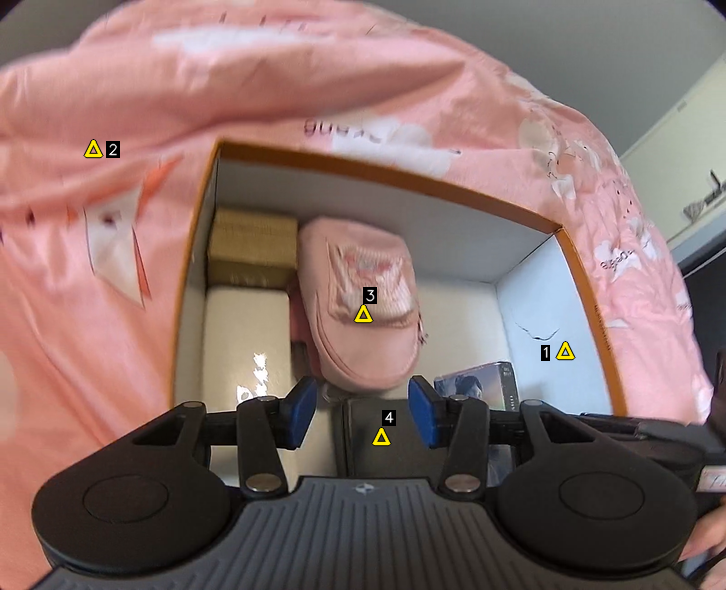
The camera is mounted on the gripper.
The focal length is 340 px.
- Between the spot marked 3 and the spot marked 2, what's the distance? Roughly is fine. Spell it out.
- Twenty-nine centimetres
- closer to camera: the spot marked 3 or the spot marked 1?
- The spot marked 3
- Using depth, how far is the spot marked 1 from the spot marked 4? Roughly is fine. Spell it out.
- Eighteen centimetres
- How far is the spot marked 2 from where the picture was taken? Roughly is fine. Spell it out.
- Twenty-one centimetres
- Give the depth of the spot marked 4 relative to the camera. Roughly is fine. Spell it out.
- Twenty centimetres
